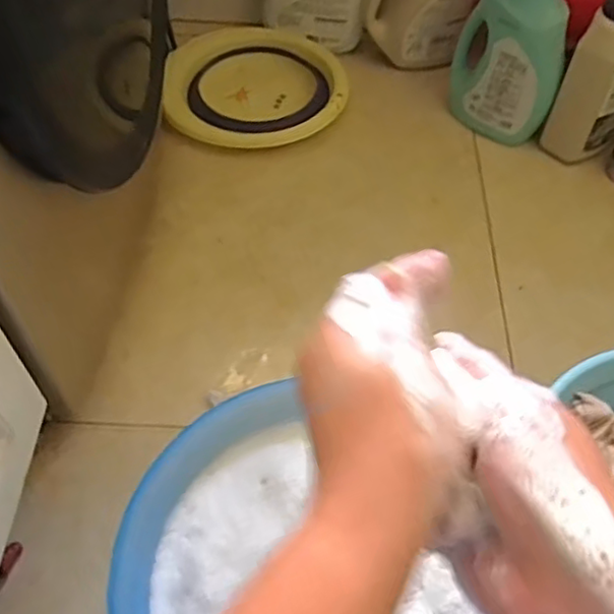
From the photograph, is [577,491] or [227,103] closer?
[577,491]

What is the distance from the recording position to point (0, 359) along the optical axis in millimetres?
557

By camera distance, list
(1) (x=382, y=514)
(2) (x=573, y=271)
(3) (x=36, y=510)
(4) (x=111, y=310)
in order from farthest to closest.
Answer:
(2) (x=573, y=271), (4) (x=111, y=310), (3) (x=36, y=510), (1) (x=382, y=514)

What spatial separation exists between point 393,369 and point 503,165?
2.963ft

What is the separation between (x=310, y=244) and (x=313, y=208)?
8.4cm

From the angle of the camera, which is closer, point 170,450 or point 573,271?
point 170,450

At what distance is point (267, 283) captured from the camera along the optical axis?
2.917ft

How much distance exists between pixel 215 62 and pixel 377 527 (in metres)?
1.044

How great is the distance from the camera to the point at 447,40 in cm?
113.9

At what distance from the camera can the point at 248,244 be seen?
938 millimetres

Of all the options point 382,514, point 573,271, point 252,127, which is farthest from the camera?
point 252,127

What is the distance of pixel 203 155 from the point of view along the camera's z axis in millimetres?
1035

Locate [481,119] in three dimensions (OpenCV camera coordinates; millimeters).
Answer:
(287, -308, 1073)

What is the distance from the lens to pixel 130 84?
87.9 centimetres

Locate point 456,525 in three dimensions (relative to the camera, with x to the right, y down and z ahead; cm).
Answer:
(5.4, 7.8, 23.4)

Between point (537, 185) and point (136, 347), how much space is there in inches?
26.02

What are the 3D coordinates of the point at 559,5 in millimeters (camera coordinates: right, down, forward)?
(357, -426, 924)

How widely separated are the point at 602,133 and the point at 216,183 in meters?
0.606

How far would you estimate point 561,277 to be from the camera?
93.8cm

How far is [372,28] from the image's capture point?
1152 millimetres

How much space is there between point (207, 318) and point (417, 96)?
0.569 meters

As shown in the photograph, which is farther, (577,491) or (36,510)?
(36,510)

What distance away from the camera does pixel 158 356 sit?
2.658 ft
